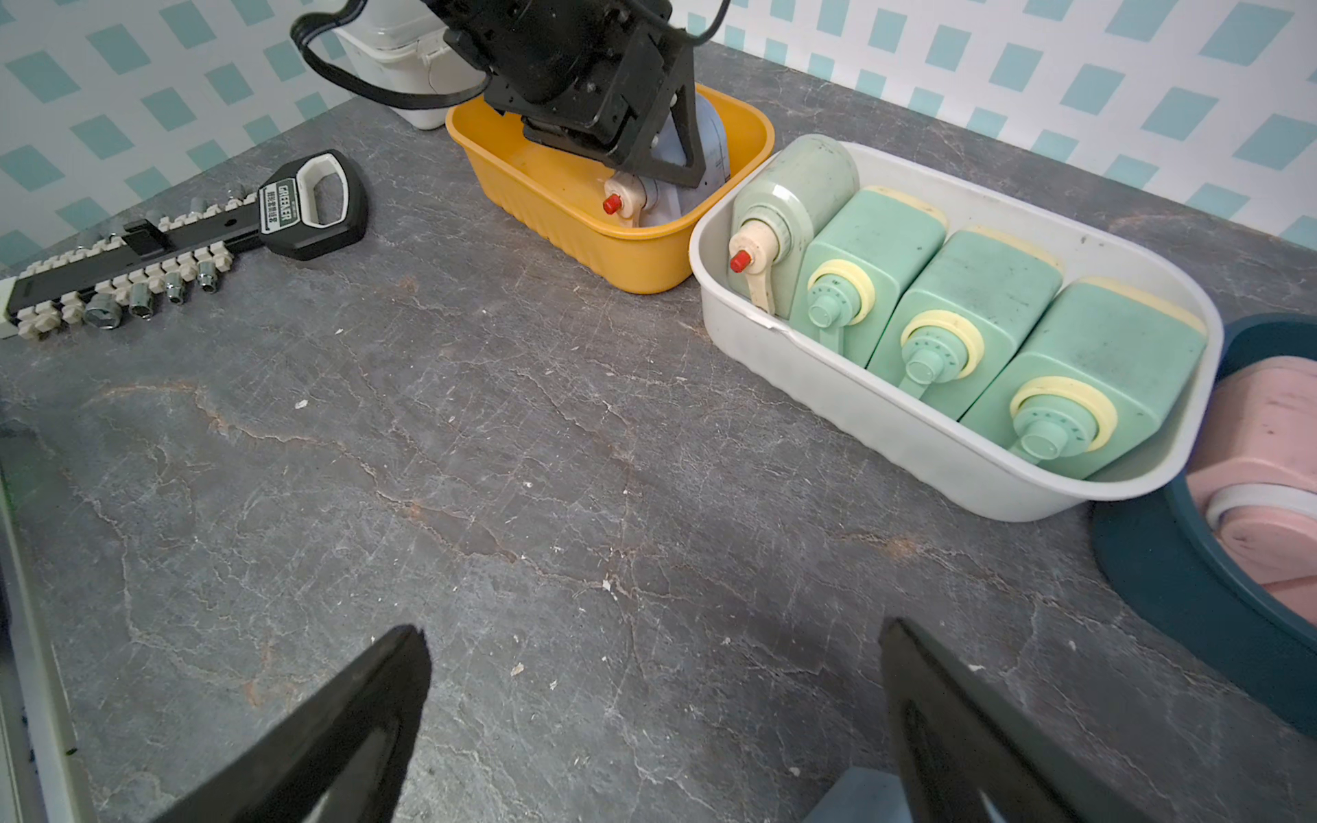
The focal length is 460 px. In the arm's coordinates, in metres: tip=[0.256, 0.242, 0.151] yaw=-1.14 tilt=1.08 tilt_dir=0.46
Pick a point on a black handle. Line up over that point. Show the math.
Black handle: pixel (299, 232)
Spot straight below the gripper: (666, 710)
Error right in the image ≈ -0.301 m
Error up in the image ≈ 0.307 m
Image right, in the arm's axes = (cos(yaw), sin(yaw)) = (cos(-1.14), sin(-1.14)) = (0.418, -0.909)
Image up, in the arm's axes = (-sin(yaw), cos(yaw)) = (0.909, 0.418)
Move = error right × image right + error up × image up = -0.301 × (0.418, -0.909) + 0.307 × (0.909, 0.418) = (0.153, 0.402) m
Goal = tip + move = (0.256, 0.242) + (0.153, 0.402) = (0.409, 0.644) m
Length of the move = √(0.153² + 0.402²) = 0.430 m
Lined up before the move (within 0.02 m)? 0.430 ≥ 0.02, so no
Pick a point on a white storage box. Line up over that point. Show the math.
White storage box: pixel (962, 464)
Spot straight below the gripper: (666, 710)
Error right in the image ≈ 0.141 m
Error up in the image ≈ 0.089 m
Image right, in the arm's axes = (cos(yaw), sin(yaw)) = (cos(-1.14), sin(-1.14)) = (0.418, -0.909)
Image up, in the arm's axes = (-sin(yaw), cos(yaw)) = (0.909, 0.418)
Move = error right × image right + error up × image up = 0.141 × (0.418, -0.909) + 0.089 × (0.909, 0.418) = (0.140, -0.091) m
Goal = tip + move = (0.256, 0.242) + (0.140, -0.091) = (0.396, 0.151) m
Length of the move = √(0.140² + (-0.091)²) = 0.167 m
Lined up before the move (within 0.02 m)? 0.167 ≥ 0.02, so no
